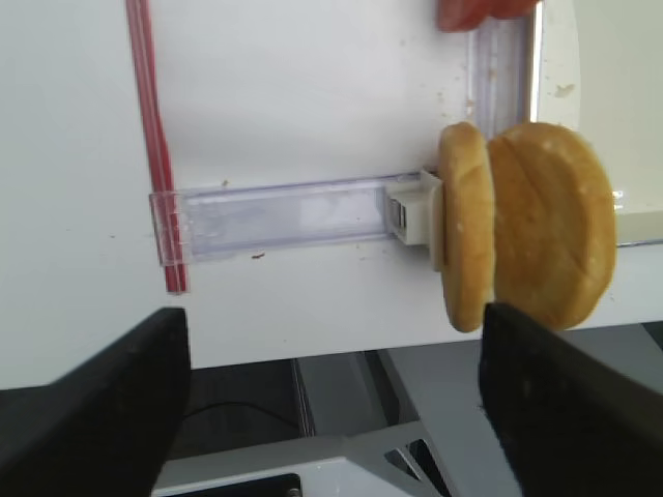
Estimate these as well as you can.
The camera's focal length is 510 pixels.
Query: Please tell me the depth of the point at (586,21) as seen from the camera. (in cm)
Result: 25.8 cm.
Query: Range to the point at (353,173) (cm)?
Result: 26.9 cm.
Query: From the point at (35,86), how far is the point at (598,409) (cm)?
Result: 26.5 cm.
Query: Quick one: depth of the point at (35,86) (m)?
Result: 0.245 m.
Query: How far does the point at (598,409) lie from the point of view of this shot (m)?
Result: 0.073 m.
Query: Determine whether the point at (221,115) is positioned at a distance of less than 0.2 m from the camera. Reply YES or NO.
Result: NO.
